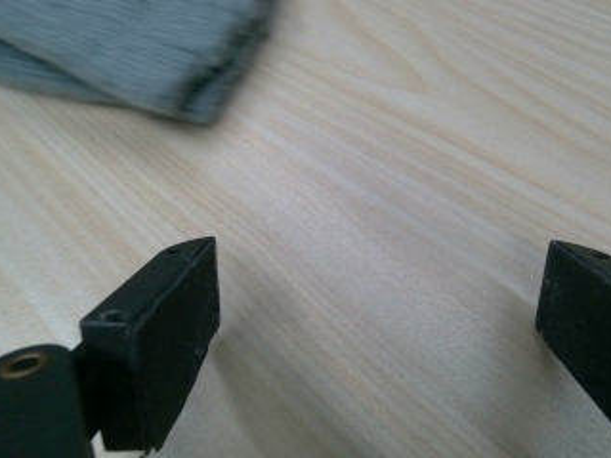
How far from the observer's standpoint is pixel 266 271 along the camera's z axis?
0.116 meters

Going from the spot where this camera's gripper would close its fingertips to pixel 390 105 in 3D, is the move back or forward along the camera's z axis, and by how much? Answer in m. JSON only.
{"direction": "forward", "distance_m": 0.030}

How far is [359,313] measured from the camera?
0.355ft

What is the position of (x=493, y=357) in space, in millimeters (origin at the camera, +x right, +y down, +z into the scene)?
(47, 32, 100)

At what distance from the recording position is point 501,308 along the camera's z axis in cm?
10.5

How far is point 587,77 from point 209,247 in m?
0.144

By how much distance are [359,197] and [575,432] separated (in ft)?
0.264

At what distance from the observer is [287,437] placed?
0.096 metres

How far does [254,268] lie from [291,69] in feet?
0.260

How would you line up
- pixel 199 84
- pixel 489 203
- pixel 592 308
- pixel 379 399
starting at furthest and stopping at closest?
pixel 199 84 → pixel 489 203 → pixel 379 399 → pixel 592 308

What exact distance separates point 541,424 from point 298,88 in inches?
4.93

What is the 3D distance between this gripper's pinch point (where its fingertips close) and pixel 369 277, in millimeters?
5

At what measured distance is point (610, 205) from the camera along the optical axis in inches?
4.57

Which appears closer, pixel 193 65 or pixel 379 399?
pixel 379 399

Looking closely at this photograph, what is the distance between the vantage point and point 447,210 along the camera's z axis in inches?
4.73

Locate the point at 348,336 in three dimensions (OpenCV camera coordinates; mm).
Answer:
(11, 28, 106)

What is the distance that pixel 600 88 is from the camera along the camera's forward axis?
5.41 inches

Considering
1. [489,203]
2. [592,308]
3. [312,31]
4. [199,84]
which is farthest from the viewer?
[312,31]

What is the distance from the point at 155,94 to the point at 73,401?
10.6 cm

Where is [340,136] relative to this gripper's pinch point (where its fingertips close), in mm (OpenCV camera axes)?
(-6, -39, 26)

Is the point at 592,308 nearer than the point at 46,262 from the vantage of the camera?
Yes

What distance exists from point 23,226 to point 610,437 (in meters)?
0.167

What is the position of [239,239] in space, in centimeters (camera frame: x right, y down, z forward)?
(-1.9, 0.3, 12.2)

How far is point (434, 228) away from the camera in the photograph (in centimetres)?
11.8

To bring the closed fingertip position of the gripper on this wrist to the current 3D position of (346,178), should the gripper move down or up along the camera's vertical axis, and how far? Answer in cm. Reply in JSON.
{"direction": "up", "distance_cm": 2.4}

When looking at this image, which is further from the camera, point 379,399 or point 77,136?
point 77,136

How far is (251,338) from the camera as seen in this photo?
108 mm
